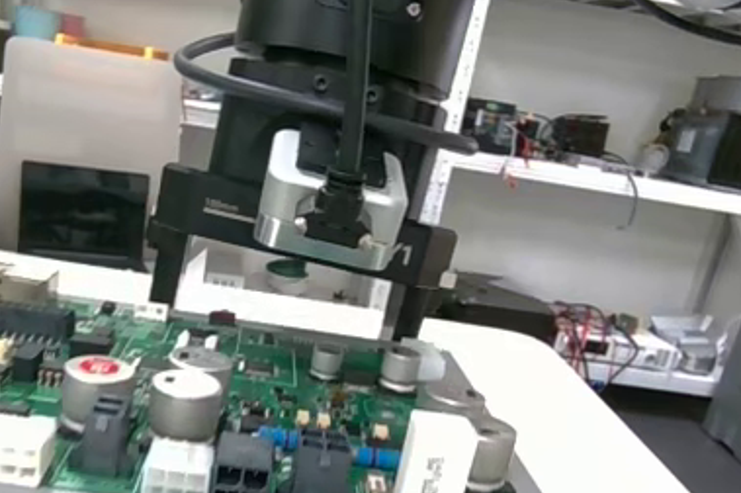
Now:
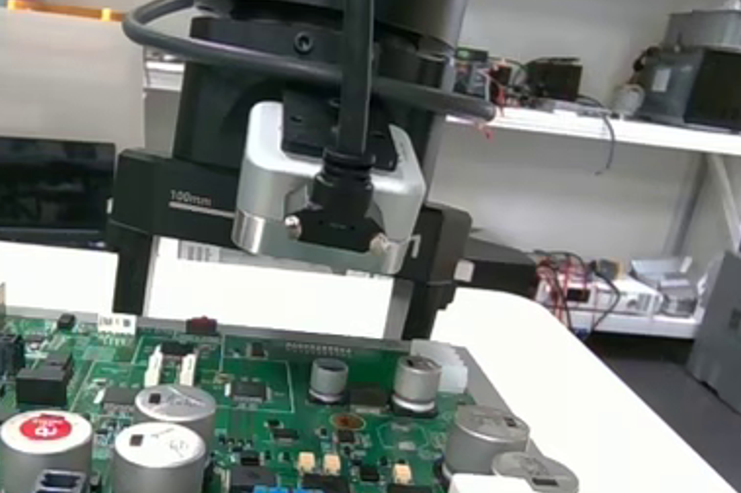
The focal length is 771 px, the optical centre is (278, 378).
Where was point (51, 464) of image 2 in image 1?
[103, 391]
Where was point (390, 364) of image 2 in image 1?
[380, 356]
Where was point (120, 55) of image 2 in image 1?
[159, 91]
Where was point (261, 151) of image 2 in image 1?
[280, 168]
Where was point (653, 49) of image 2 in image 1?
[680, 111]
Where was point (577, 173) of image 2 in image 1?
[599, 226]
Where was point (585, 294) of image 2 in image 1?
[603, 346]
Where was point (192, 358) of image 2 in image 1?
[214, 339]
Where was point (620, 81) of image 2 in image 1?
[646, 140]
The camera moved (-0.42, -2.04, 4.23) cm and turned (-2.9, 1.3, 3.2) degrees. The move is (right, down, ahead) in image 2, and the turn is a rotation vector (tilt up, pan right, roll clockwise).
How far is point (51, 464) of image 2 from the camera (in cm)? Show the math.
In image 1: (103, 391)
Lens distortion: small
With the camera's turn undone = (103, 391) rotated by (2.9, -1.3, -3.2) degrees = (84, 362)
Shift in y = 362 - 464 = -102 px
Pixels from centre = 362 - 378 = -16 px
Depth = (focal length * move down - pixels from centre * move ahead) / shift = (771 * (-2.04) - (-16) * 4.23) / (-102) = (-1572.84 - (-67.68)) / (-102) = -1505.16 / (-102) = 14.8 cm
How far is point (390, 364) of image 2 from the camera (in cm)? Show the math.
In image 1: (380, 356)
Lens distortion: small
With the camera's turn undone = (380, 356) rotated by (2.9, -1.3, -3.2) degrees = (360, 312)
Shift in y = 312 - 364 = -52 px
Pixels from centre = 312 - 378 = -66 px
Depth = (focal length * move down - pixels from centre * move ahead) / shift = (771 * (-2.04) - (-66) * 4.23) / (-52) = (-1572.84 - (-279.18)) / (-52) = -1293.66 / (-52) = 24.9 cm
